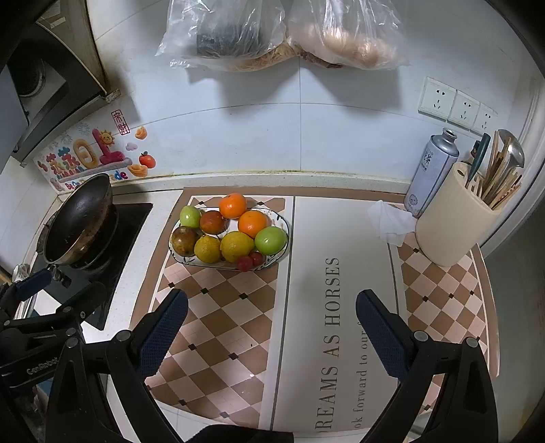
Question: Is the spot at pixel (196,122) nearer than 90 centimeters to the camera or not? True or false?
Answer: True.

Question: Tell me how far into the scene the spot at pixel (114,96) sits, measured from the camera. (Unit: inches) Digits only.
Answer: 11.5

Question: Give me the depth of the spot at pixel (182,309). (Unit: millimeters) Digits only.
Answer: 103

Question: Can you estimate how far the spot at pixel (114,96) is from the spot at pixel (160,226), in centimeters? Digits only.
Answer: 36.6

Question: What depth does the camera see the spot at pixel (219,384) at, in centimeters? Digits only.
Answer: 29.3

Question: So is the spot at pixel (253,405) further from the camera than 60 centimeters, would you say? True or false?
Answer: False.

